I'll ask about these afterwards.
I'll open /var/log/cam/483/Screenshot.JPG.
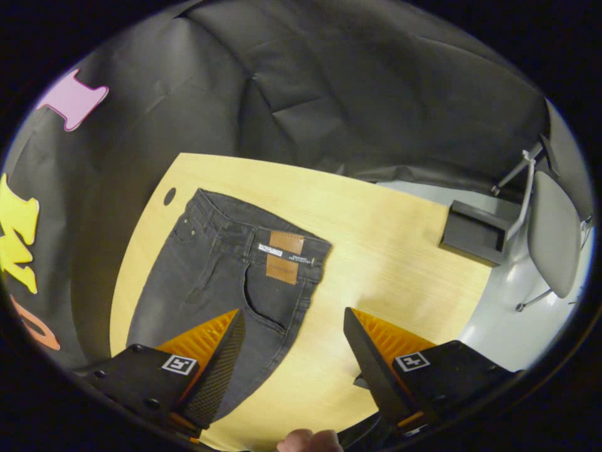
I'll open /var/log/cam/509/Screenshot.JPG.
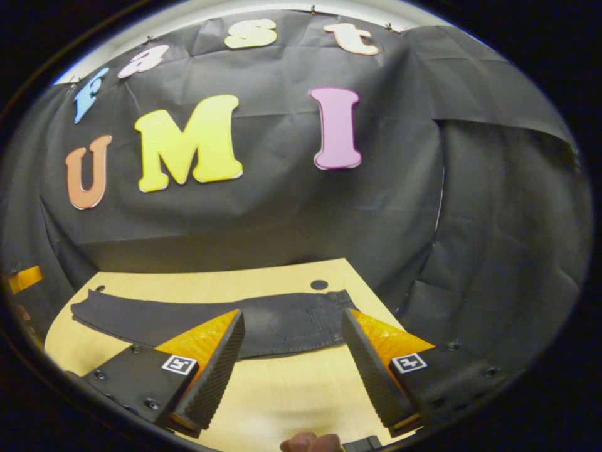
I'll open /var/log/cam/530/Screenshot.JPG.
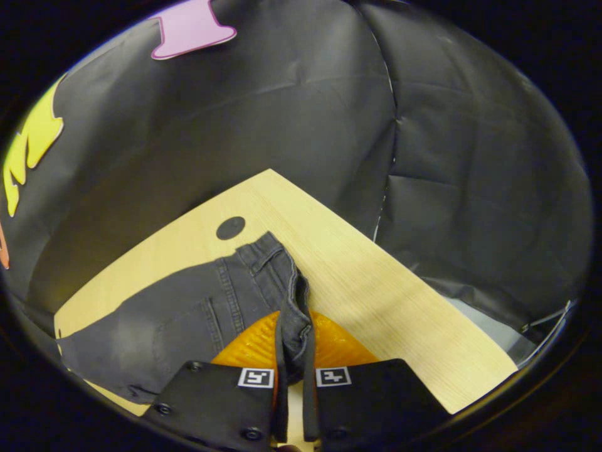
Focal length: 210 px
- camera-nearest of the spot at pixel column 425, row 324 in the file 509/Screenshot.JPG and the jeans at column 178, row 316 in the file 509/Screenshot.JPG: The jeans at column 178, row 316 in the file 509/Screenshot.JPG.
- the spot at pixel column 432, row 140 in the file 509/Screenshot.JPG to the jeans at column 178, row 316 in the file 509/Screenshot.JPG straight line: 1074 mm.
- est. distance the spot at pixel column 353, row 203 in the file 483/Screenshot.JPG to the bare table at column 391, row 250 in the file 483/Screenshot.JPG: 81 mm.
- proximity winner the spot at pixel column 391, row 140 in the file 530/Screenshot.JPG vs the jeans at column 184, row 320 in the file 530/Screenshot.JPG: The jeans at column 184, row 320 in the file 530/Screenshot.JPG.
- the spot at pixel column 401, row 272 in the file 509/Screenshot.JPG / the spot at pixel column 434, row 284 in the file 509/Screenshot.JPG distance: 195 mm.
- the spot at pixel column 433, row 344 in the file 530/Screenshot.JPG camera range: 100 mm.
